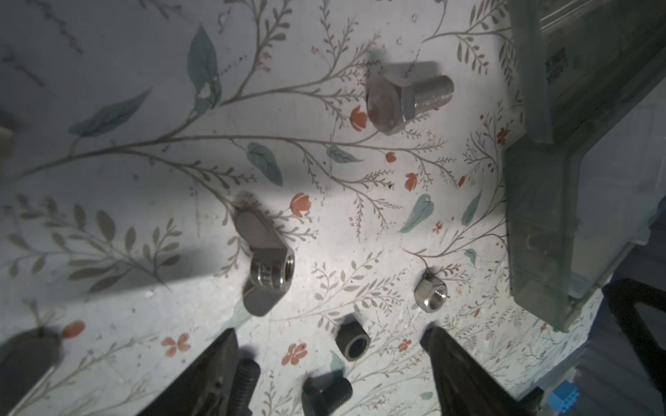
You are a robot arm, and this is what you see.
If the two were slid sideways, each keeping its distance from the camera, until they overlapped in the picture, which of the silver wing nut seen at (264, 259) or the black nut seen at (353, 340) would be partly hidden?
the black nut

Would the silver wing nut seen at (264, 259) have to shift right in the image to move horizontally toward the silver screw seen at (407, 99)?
yes

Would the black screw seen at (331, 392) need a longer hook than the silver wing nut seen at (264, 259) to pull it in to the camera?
yes

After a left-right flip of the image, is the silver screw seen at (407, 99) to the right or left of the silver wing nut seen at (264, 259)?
left

